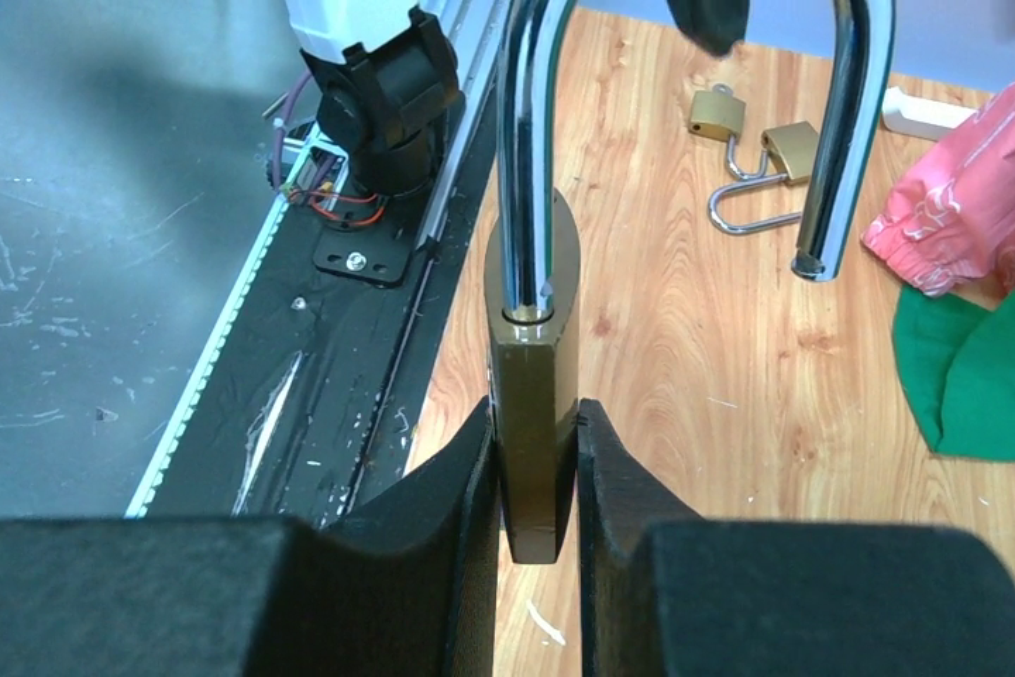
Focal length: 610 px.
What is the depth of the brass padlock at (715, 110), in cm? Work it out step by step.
Actual size: about 4.7 cm
Edges: (693, 105), (743, 118)
Size in pixels = sqrt((743 - 693)^2 + (118 - 105)^2) = 52 px
Distance from the camera = focal length * actual size / size in pixels = 610 * 4.7 / 52 = 55.1 cm
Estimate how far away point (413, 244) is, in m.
0.469
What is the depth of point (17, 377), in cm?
40.3
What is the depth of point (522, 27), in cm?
7.4
